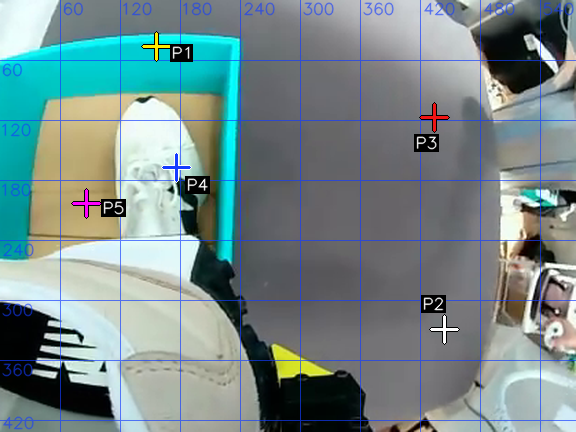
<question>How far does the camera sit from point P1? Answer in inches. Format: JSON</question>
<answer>{"value_in": 10}</answer>
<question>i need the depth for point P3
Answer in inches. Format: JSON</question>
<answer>{"value_in": 20}</answer>
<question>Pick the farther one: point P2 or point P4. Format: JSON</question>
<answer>{"value": "point P2"}</answer>
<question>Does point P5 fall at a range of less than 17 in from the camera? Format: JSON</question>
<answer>{"value": true}</answer>
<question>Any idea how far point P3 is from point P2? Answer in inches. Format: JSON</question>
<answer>{"value_in": 17}</answer>
